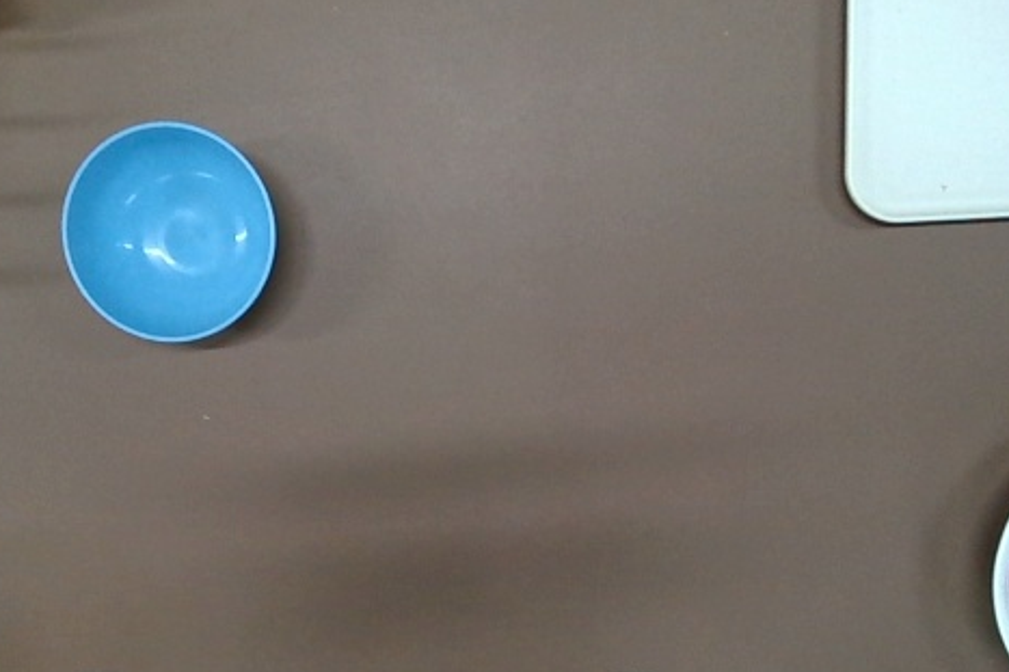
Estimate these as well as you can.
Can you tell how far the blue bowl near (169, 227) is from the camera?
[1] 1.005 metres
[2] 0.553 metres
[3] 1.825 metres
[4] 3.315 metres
[2]

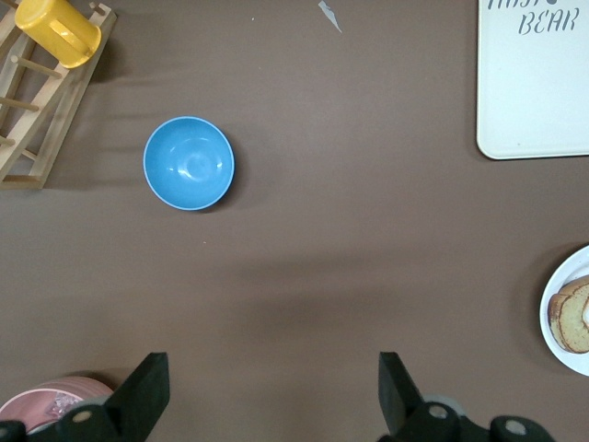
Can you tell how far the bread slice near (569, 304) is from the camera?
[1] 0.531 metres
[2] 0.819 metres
[1]

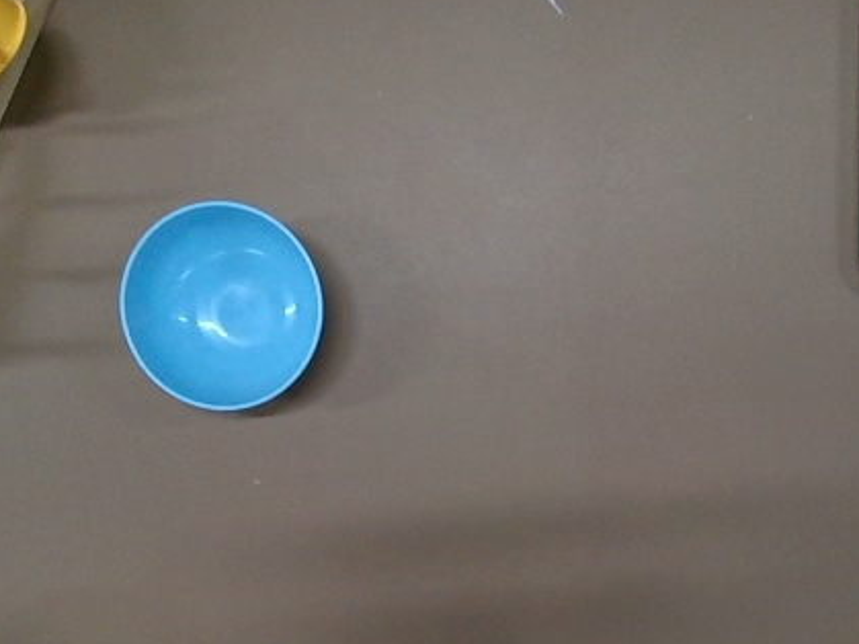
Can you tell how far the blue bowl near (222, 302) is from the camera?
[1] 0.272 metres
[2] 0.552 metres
[2]

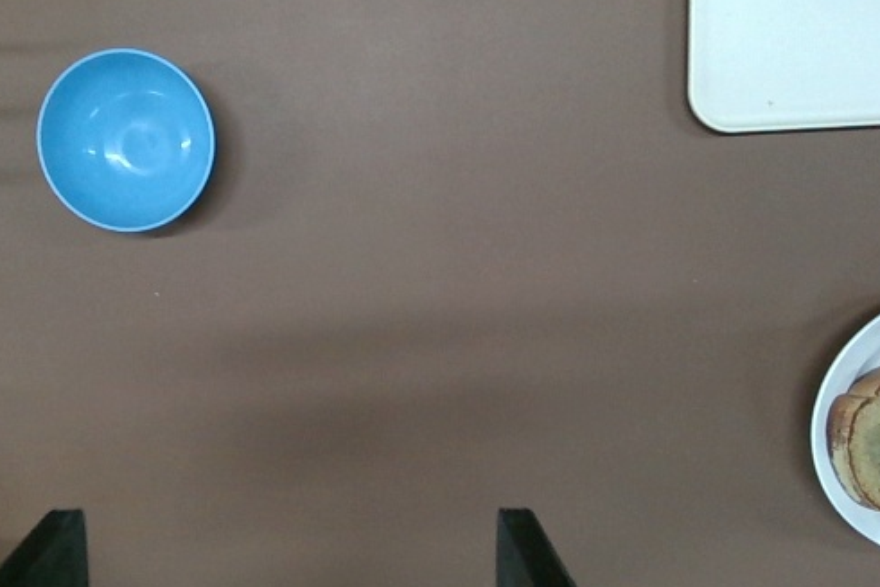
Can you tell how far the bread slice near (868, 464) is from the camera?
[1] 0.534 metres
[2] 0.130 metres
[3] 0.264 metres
[1]

